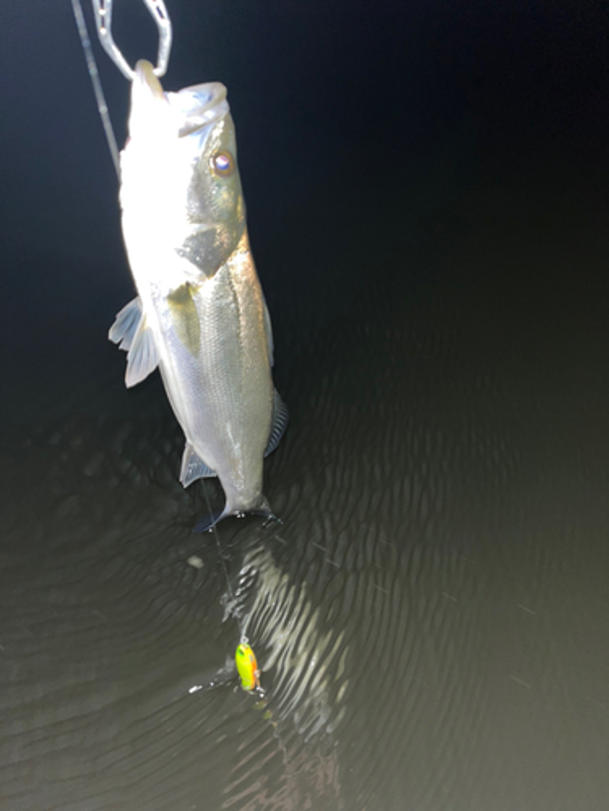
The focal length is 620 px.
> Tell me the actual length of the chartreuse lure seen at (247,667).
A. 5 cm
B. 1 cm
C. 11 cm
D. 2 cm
A
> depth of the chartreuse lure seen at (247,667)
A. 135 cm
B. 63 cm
B
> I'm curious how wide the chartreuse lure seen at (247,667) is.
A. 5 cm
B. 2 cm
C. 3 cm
B
